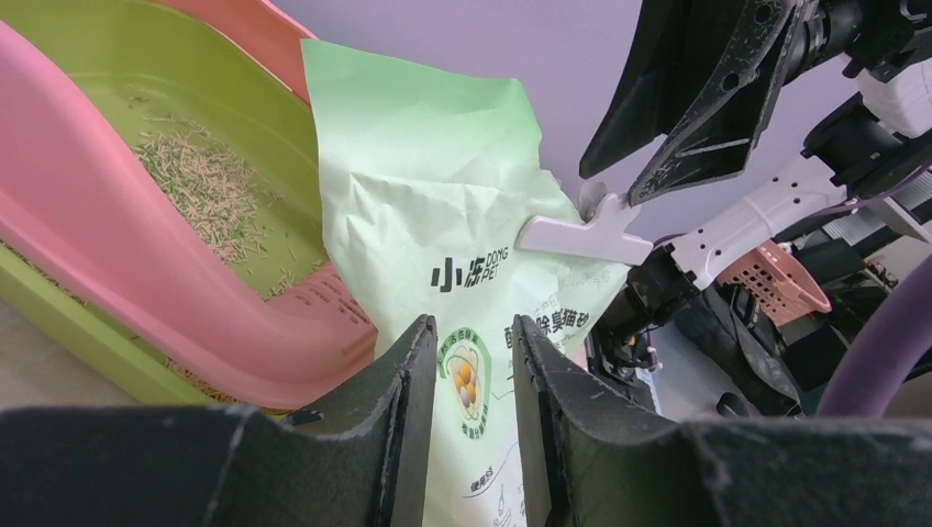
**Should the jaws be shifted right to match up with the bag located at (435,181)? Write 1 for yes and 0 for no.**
0

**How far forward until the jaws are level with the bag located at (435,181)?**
approximately 2.2 inches

